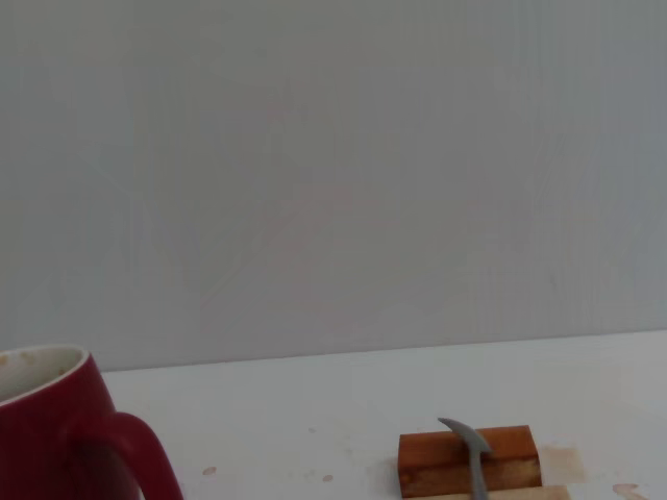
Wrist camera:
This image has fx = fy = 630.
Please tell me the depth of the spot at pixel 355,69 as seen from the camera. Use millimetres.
About 415 mm
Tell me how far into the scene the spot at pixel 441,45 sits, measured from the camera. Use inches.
About 15.9 in
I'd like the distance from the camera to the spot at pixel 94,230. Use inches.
About 18.6 in
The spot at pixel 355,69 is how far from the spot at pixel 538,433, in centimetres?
About 24.9 cm
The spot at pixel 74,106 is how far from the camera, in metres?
About 0.448 m
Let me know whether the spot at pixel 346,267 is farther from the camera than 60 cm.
No
